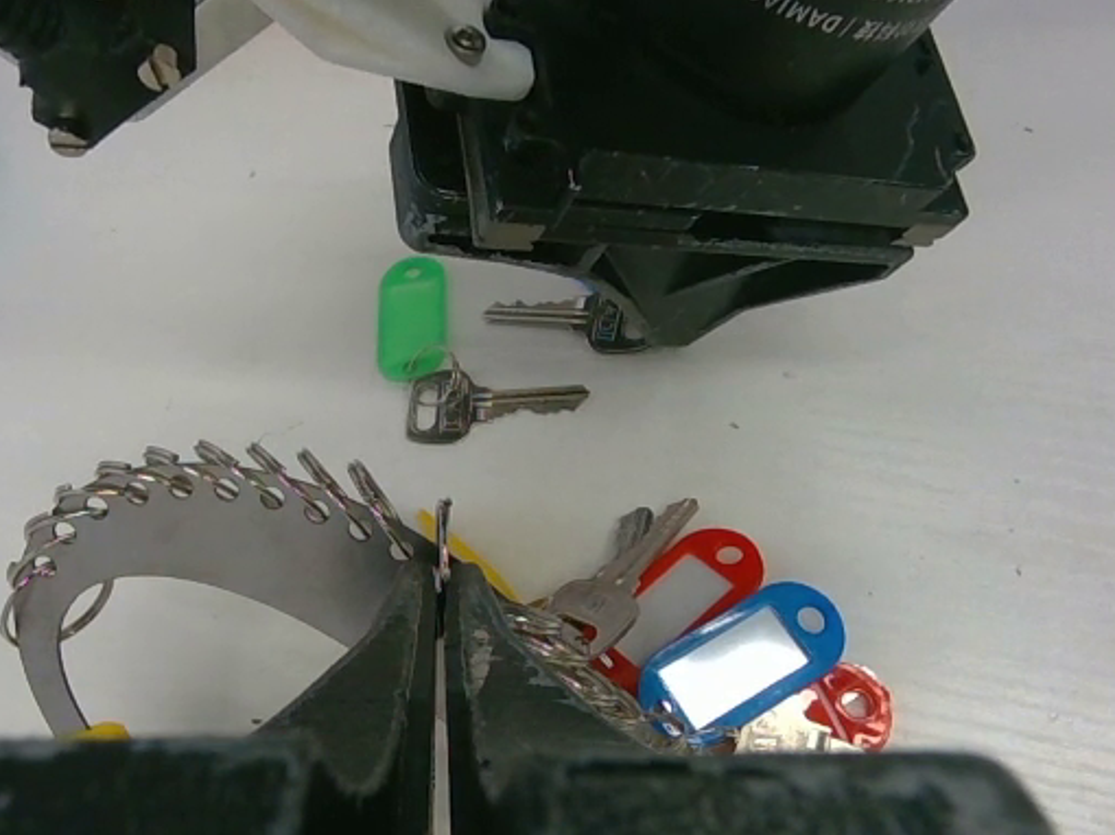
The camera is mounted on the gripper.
**Question:** Pick the larger one by real-world size: the red tag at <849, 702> or the blue-tagged key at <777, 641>.
**Answer:** The blue-tagged key

**Question:** what move in the camera's directions, left/right, up/down and forward/back, gets the blue-tagged key at <777, 641> to where the red tag at <849, 702> is? In centimeters, please.
**Answer:** 1.5 centimetres right, 1.3 centimetres down, 0.2 centimetres back

